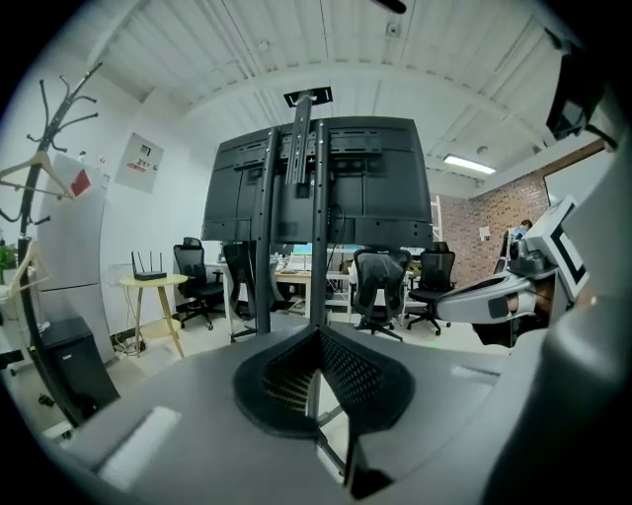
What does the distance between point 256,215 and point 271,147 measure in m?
0.30

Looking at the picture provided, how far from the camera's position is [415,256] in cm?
220.4

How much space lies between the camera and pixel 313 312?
46.0 centimetres

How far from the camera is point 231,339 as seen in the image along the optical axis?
1.28m

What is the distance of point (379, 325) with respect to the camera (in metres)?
1.51

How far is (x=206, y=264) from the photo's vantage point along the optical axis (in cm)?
197.6

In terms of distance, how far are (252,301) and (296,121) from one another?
1274 mm

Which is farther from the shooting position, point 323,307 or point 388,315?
point 388,315

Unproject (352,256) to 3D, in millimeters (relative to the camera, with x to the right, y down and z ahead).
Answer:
(643, 79, 2563)

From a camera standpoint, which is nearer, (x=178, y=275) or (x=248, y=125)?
(x=178, y=275)

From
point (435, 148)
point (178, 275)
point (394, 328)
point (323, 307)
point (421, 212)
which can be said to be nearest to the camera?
point (323, 307)

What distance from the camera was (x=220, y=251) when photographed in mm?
2372

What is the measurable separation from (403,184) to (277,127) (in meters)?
0.74

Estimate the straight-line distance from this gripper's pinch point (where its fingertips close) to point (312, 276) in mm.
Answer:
359

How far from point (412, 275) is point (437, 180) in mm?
2542

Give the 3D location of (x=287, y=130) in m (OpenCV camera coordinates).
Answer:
(-0.148, -0.658, 0.663)

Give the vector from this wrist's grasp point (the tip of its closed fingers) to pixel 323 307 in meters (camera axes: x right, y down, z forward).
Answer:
(0.018, 0.124, 0.352)

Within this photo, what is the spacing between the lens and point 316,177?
474 mm

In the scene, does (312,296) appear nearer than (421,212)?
Yes

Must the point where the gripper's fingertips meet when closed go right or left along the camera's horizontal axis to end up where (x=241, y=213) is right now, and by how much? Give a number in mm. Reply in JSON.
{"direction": "left", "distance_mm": 375}

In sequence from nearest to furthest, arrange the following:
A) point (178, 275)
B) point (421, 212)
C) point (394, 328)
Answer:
point (421, 212) → point (178, 275) → point (394, 328)

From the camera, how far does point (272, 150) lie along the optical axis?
519mm

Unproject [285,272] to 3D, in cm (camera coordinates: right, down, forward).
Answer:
(-28.9, 19.9, 143.5)

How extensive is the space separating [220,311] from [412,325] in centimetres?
274.3

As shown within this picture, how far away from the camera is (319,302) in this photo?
457 mm

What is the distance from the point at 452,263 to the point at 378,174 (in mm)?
2038

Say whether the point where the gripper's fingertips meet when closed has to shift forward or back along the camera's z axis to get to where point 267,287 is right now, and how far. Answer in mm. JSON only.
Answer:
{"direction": "forward", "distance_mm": 406}
